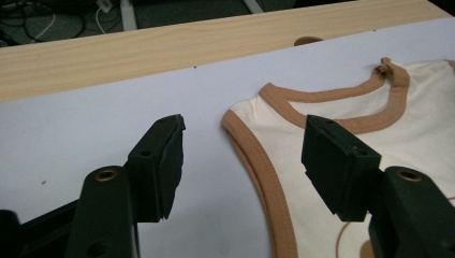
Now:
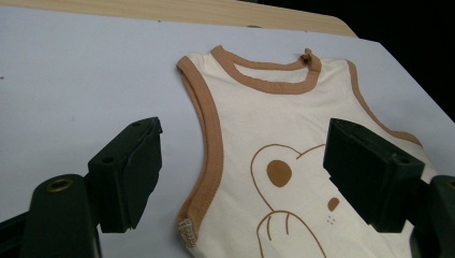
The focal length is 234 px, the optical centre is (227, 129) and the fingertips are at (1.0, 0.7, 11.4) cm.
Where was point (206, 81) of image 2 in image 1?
[259, 138]
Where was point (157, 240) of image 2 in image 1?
out of view
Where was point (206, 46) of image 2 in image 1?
[252, 87]
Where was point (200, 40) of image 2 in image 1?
[243, 80]
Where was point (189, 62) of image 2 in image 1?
[235, 118]
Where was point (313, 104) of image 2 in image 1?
[409, 138]
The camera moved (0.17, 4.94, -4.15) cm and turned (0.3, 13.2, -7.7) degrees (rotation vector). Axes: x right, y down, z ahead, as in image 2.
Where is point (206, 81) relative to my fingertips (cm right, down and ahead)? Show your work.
Match in image 1: (259, 138)
Lens distortion: small
With the camera's turn undone = (259, 138) rotated by (-0.3, -13.2, 7.7) degrees = (203, 140)
Parallax in y = 140 − 81 = 59 px
Pixels from centre = 140 − 129 = 11 px
Depth = (focal length × move down − pixels from centre × move ahead) ÷ parallax = (234 × 4.94 − 11 × (-4.15)) ÷ 59 = (1155.96 − (-45.65)) ÷ 59 = 1201.61 ÷ 59 = 20.4 cm
Right of the camera = (x − centre x) × depth ÷ focal length = (206 − 227) × 20.4 ÷ 234 = -1.8 cm
Down from the camera = (y − centre y) × depth ÷ focal length = (81 − 129) × 20.4 ÷ 234 = -4.2 cm
Offset = (right, down, depth) − fingertips = (-1.8, -4.2, 20.4) − (1.0, 0.7, 11.4) = (-2.8, -4.9, 9.0) cm
Would closing now pinch that exact spot? no
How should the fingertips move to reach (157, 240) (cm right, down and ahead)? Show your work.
Match in image 1: out of view, so can't triangulate
Estimated depth ≈ 13.1 cm
Right of the camera = (x − centre x) × depth ÷ focal length = (157 − 227) × 13.1 ÷ 234 = -3.9 cm
Down from the camera = (y − centre y) × depth ÷ focal length = (240 − 129) × 13.1 ÷ 234 = 6.2 cm
Offset = (right, down, depth) − fingertips = (-3.9, 6.2, 13.1) − (1.0, 0.7, 11.4) = (-4.9, 5.5, 1.7) cm
Would closing now pinch that exact spot? no
